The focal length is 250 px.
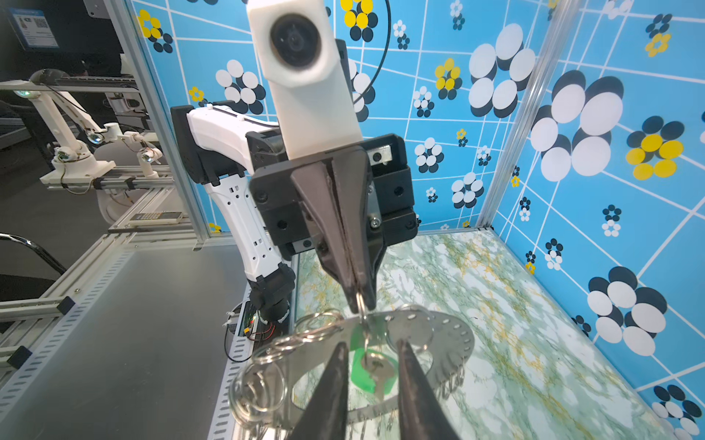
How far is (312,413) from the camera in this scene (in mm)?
62

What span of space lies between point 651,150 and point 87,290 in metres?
1.230

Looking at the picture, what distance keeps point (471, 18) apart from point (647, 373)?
83.4 cm

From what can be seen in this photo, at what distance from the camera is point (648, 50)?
494mm

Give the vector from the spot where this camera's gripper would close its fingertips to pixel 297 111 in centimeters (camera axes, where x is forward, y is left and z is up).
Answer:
(3.1, 3.6, 10.1)

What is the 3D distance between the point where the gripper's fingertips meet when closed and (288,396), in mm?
41

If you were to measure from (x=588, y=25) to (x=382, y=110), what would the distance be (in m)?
0.531

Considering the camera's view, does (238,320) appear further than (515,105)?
No

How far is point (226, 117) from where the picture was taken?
353 mm

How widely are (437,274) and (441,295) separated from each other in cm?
6.3

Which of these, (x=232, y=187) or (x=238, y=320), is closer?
(x=232, y=187)

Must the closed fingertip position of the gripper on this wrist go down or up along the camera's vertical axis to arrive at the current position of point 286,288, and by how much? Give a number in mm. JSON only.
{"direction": "down", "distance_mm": 89}

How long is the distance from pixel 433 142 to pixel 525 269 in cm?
44.3

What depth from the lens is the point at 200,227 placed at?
0.673 m

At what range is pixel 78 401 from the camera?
0.407 m

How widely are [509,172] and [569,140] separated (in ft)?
0.640

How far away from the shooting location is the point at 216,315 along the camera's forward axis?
0.527 m

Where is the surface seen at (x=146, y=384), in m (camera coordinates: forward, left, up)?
(0.431, 0.387, -0.275)

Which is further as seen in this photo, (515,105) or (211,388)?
(515,105)

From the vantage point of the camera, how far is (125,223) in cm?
68.4

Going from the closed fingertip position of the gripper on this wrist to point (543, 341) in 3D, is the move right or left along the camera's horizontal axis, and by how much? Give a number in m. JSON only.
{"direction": "right", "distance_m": 0.392}

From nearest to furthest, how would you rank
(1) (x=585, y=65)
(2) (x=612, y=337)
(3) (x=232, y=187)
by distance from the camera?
1. (3) (x=232, y=187)
2. (2) (x=612, y=337)
3. (1) (x=585, y=65)

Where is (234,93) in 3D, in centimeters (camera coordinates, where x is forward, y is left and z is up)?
(59.0, 31.8, 27.4)

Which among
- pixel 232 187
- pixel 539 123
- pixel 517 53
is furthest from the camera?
pixel 539 123

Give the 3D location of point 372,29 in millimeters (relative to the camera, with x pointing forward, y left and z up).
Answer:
(579, -14, 408)

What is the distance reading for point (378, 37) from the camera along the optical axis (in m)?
0.591

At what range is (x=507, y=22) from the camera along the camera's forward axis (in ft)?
2.058
